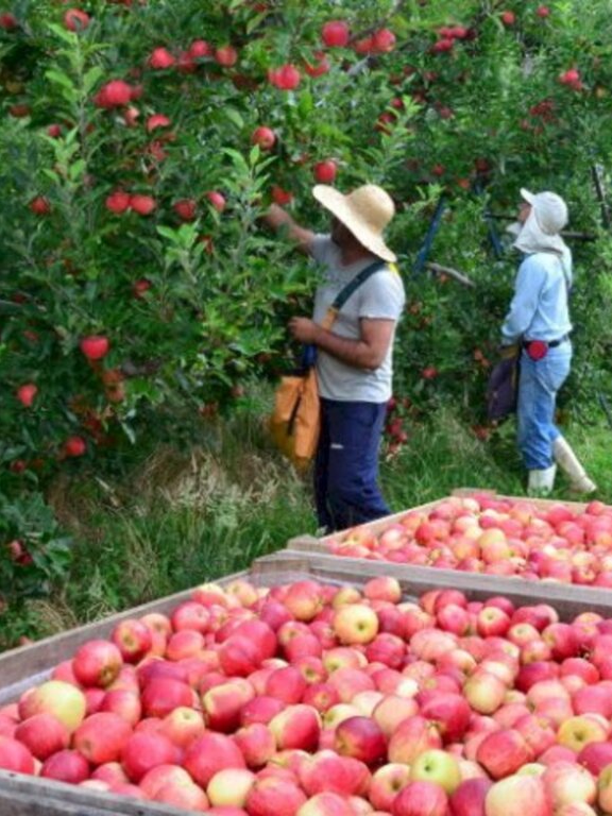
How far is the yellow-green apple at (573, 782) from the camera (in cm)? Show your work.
Opposite edges: (543, 781), (596, 781)
Real size ≈ 8.8 cm
Size in the image = 596 − 543 = 53 px
Focal length ≈ 1440 px
Depth = focal length × real size ÷ size in the image = 1440 × 8.8 ÷ 53 = 239.1 cm
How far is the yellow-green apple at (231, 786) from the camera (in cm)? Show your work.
Opposite edges: (206, 787), (252, 787)
Real size ≈ 7.7 cm
Size in the image = 252 − 206 = 46 px
Depth = focal length × real size ÷ size in the image = 1440 × 7.7 ÷ 46 = 241.0 cm
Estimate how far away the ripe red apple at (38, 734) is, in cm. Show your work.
Opposite edges: (26, 718), (59, 751)
Real size ≈ 8.5 cm
Size in the image = √((59 − 26)² + (751 − 718)²) = 47 px
Depth = focal length × real size ÷ size in the image = 1440 × 8.5 ÷ 47 = 260.4 cm
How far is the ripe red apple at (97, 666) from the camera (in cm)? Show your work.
Opposite edges: (71, 663), (123, 663)
Real size ≈ 10.7 cm
Size in the image = 123 − 71 = 52 px
Depth = focal length × real size ÷ size in the image = 1440 × 10.7 ÷ 52 = 296.3 cm
